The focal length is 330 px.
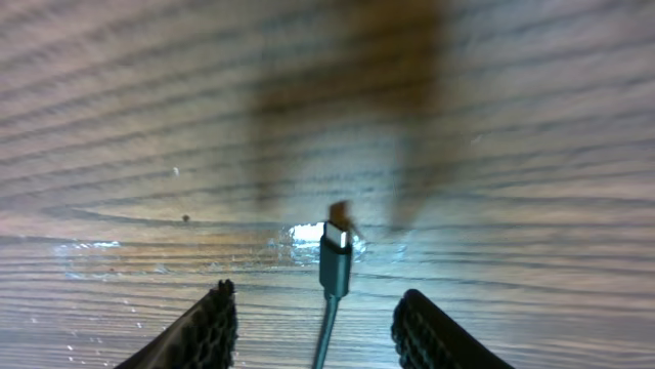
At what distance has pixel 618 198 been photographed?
0.097 metres

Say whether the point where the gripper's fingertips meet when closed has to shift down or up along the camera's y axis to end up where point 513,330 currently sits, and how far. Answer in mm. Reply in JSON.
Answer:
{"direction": "down", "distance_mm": 23}

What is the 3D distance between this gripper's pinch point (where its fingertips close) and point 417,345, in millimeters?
27

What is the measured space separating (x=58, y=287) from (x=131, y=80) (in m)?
0.113

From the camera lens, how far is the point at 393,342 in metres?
0.140

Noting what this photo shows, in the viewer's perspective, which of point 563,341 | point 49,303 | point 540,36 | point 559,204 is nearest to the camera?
point 540,36

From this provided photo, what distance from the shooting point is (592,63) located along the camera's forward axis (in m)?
0.081

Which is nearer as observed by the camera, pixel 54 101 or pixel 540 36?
pixel 540 36

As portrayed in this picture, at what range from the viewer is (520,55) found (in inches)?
3.25

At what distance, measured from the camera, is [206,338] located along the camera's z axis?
6.8cm

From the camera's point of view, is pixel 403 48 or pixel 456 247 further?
pixel 456 247

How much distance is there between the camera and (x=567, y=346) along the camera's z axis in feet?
0.422

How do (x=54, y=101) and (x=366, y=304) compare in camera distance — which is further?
(x=366, y=304)

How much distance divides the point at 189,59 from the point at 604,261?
14.4 centimetres

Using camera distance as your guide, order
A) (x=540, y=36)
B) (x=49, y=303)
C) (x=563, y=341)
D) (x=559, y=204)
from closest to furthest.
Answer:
(x=540, y=36)
(x=559, y=204)
(x=563, y=341)
(x=49, y=303)

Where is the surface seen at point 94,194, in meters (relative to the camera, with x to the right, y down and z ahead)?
(-0.084, 0.004, 0.121)

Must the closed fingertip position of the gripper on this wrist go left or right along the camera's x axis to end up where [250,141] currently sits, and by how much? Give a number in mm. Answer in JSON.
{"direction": "left", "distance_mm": 23}

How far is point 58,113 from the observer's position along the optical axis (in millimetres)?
107

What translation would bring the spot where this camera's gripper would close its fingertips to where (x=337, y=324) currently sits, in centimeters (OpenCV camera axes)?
(0.6, 2.4, 4.3)

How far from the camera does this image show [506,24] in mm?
80

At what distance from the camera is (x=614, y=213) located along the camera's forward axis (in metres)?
0.100

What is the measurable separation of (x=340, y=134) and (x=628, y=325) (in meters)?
0.126

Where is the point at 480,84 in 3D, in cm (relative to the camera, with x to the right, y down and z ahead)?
(4.1, -2.6, 8.7)

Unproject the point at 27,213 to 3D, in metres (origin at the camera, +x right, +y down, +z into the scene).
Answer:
(-0.117, 0.012, 0.130)

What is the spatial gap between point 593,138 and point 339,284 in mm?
88

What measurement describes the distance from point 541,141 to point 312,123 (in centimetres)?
6.5

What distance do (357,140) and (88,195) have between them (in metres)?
0.101
